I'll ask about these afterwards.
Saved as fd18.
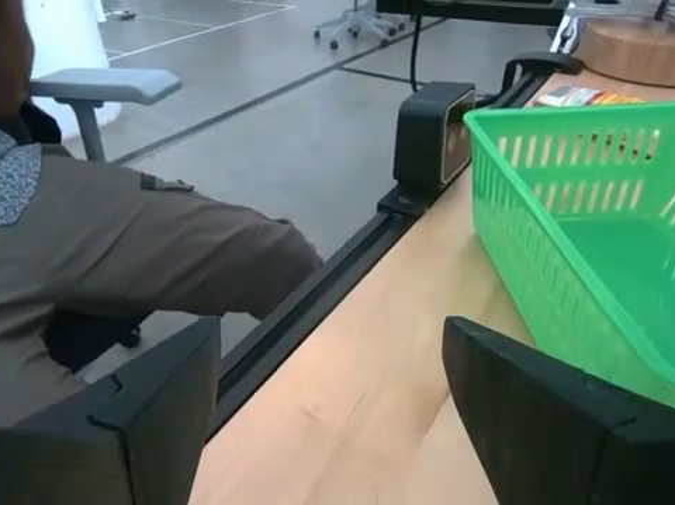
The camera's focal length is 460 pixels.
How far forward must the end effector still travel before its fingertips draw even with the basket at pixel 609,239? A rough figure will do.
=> approx. 114 mm
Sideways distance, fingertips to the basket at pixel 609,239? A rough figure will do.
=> right by 143 mm
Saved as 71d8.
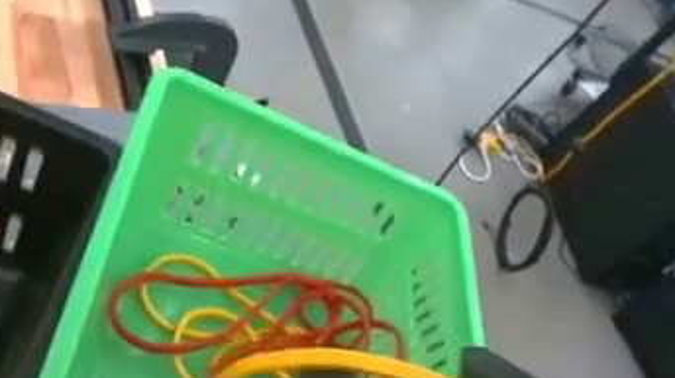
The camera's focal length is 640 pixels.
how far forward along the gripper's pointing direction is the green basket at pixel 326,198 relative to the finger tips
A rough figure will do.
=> approx. 122 mm
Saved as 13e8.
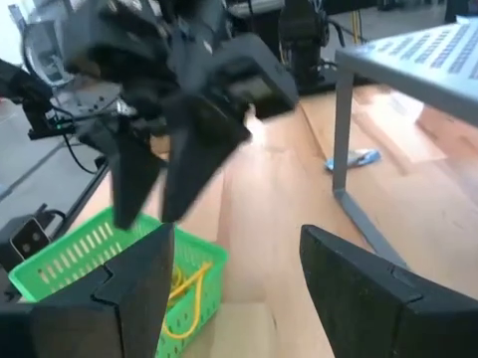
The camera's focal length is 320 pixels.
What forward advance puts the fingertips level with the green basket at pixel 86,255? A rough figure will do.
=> approx. 165 mm
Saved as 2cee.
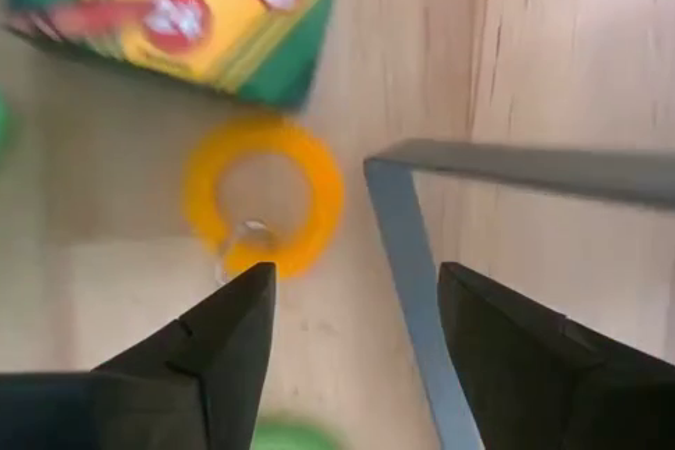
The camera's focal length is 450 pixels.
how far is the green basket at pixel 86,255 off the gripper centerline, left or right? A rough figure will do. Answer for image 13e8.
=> left by 131 mm
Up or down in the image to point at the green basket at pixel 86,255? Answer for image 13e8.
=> down
